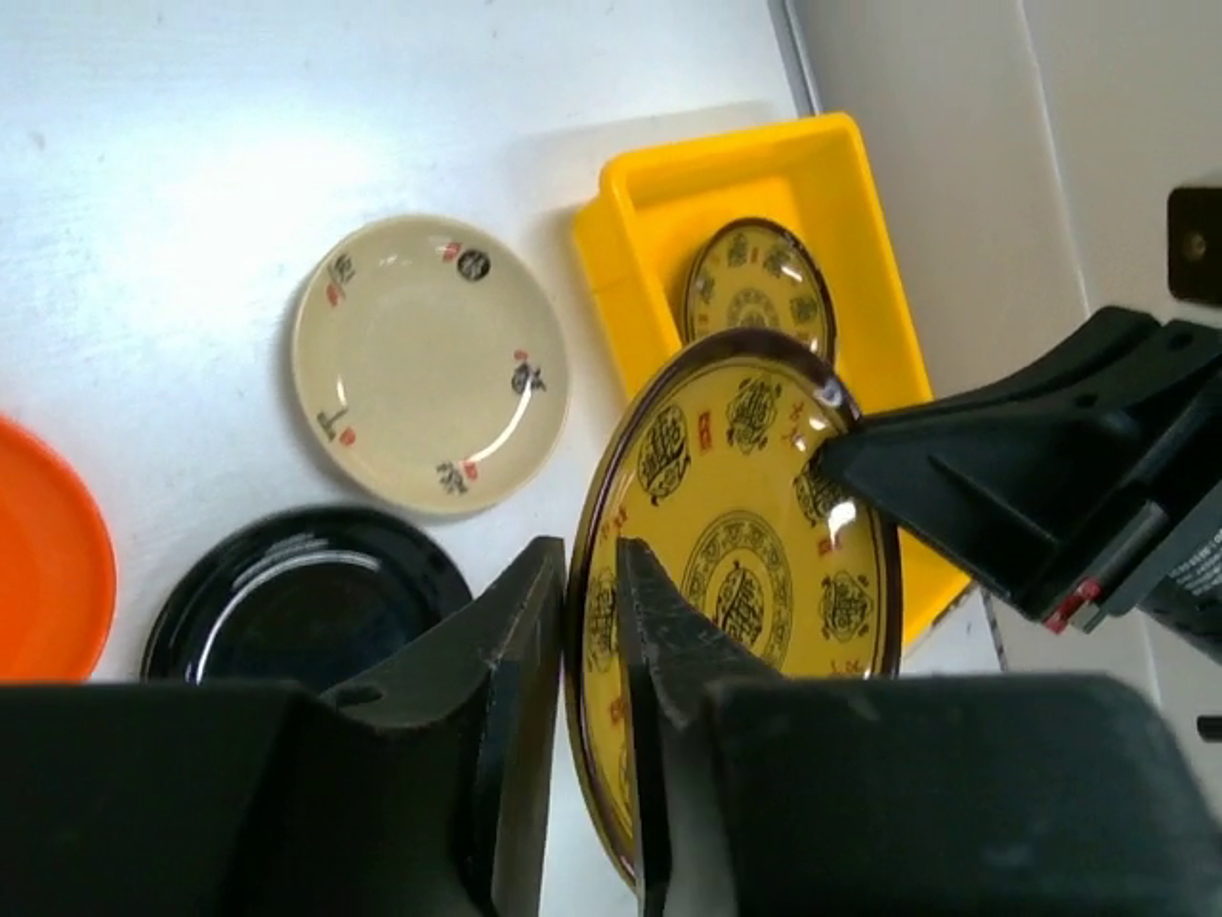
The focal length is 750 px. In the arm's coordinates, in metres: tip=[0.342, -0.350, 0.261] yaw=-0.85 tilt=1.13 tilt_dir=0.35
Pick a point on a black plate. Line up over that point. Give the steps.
Black plate: pixel (308, 597)
Spot straight below the gripper: (587, 550)
Gap right in the picture ≈ 0.010 m, after correcting for the viewing angle (in raw pixels, the point is left of the landing spot)
Gap up in the picture ≈ -0.018 m
Picture right, in the arm's axes = (cos(yaw), sin(yaw)) = (cos(-0.85), sin(-0.85)) = (0.660, -0.751)
Picture up, in the arm's axes = (-sin(yaw), cos(yaw)) = (0.751, 0.660)
Move = gap right * picture right + gap up * picture up = 0.010 * (0.660, -0.751) + (-0.018) * (0.751, 0.660) = (-0.007, -0.019) m
New position = tip + move = (0.342, -0.350) + (-0.007, -0.019) = (0.335, -0.369) m
Distance to move = sqrt((-0.007)^2 + (-0.019)^2) = 0.02025 m
Lined up before moving (within 0.02 m)? 0.02025 >= 0.02, so no
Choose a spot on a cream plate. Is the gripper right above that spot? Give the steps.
Cream plate: pixel (430, 367)
Spot straight below the gripper: (587, 550)
Gap right in the picture ≈ 0.067 m, after correcting for the viewing angle (in raw pixels, the point is left of the landing spot)
Gap up in the picture ≈ 0.097 m
Picture right, in the arm's axes = (cos(yaw), sin(yaw)) = (cos(-0.85), sin(-0.85)) = (0.660, -0.751)
Picture up, in the arm's axes = (-sin(yaw), cos(yaw)) = (0.751, 0.660)
Move = gap right * picture right + gap up * picture up = 0.067 * (0.660, -0.751) + 0.097 * (0.751, 0.660) = (0.117, 0.014) m
New position = tip + move = (0.342, -0.350) + (0.117, 0.014) = (0.459, -0.336) m
Distance to move = sqrt(0.117^2 + 0.014^2) = 0.118 m
Lined up (within 0.02 m)? 0.118 >= 0.02, so no
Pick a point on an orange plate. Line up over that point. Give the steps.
Orange plate: pixel (58, 558)
Spot straight below the gripper: (587, 550)
Gap right in the picture ≈ -0.084 m
Gap up in the picture ≈ 0.000 m
Picture right, in the arm's axes = (cos(yaw), sin(yaw)) = (cos(-0.85), sin(-0.85)) = (0.660, -0.751)
Picture up, in the arm's axes = (-sin(yaw), cos(yaw)) = (0.751, 0.660)
Move = gap right * picture right + gap up * picture up = -0.084 * (0.660, -0.751) + 0.000 * (0.751, 0.660) = (-0.055, 0.063) m
New position = tip + move = (0.342, -0.350) + (-0.055, 0.063) = (0.287, -0.287) m
Distance to move = sqrt((-0.055)^2 + 0.063^2) = 0.084 m
Lined up before moving (within 0.02 m)? 0.084 >= 0.02, so no
